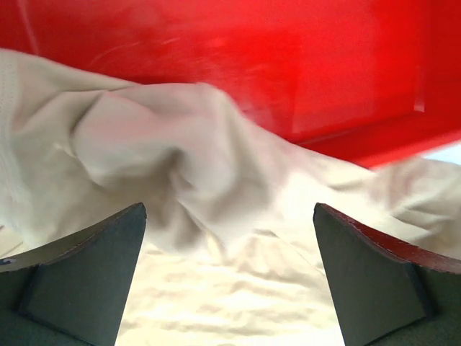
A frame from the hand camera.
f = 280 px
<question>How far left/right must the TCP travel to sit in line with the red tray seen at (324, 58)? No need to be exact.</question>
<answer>Right 98 millimeters.</answer>
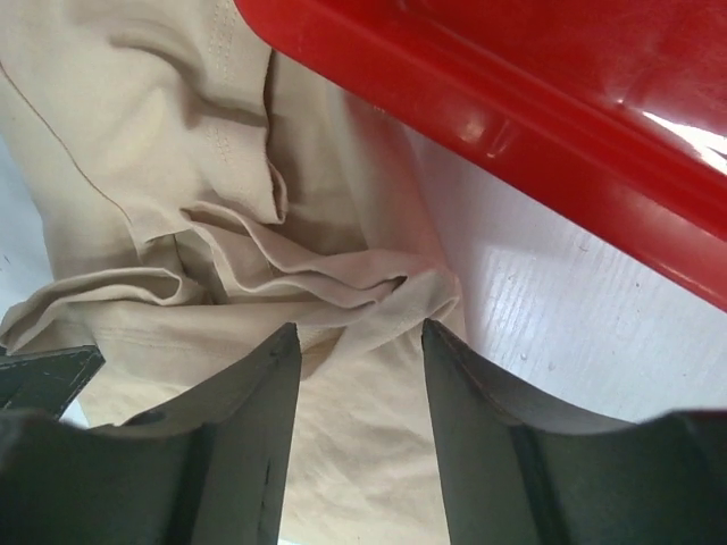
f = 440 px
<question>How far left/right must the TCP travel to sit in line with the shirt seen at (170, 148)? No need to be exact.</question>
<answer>Left 84 millimeters.</answer>
